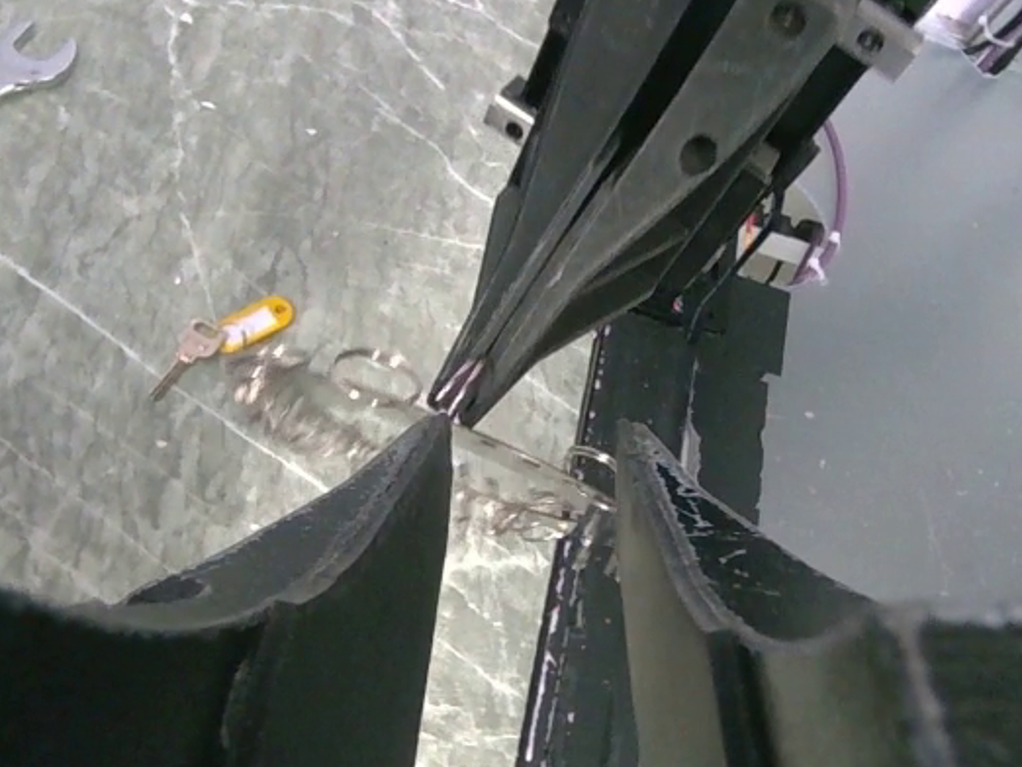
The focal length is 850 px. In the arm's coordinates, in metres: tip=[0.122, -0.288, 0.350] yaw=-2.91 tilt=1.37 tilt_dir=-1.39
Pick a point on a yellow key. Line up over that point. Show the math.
Yellow key: at (261, 319)
Spot straight below the gripper: (408, 657)
Error right in the image ≈ -0.102 m
Error up in the image ≈ 0.180 m
Image right, in the arm's axes = (cos(yaw), sin(yaw)) = (cos(-2.91), sin(-2.91)) = (-0.973, -0.230)
Image up, in the arm's axes = (-sin(yaw), cos(yaw)) = (0.230, -0.973)
Move = error right × image right + error up × image up = -0.102 × (-0.973, -0.230) + 0.180 × (0.230, -0.973) = (0.141, -0.152) m
Target = tip + move = (0.122, -0.288) + (0.141, -0.152) = (0.263, -0.440) m
Length of the move = √(0.141² + (-0.152)²) = 0.207 m
Lined up to begin with (within 0.02 m)? 0.207 ≥ 0.02, so no
